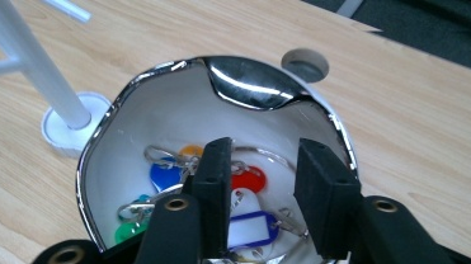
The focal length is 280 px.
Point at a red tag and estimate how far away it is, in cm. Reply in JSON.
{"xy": [250, 183], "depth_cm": 19.1}
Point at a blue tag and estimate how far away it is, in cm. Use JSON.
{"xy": [163, 177], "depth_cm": 18.3}
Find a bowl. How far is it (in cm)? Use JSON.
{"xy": [89, 171], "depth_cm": 13.3}
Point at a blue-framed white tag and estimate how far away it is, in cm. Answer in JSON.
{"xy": [253, 230], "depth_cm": 17.3}
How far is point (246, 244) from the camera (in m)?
0.170
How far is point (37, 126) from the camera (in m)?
0.243
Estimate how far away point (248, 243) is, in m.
0.170
